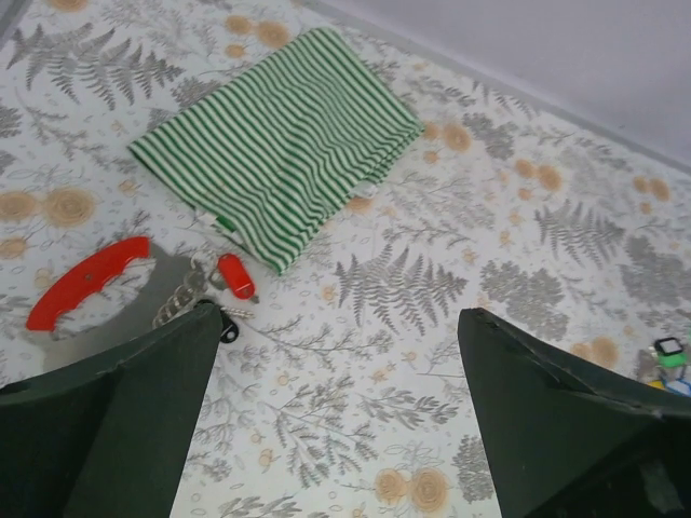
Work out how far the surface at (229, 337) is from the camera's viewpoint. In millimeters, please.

385

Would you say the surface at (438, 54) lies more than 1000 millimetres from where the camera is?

No.

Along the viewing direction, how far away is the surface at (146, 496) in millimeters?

96

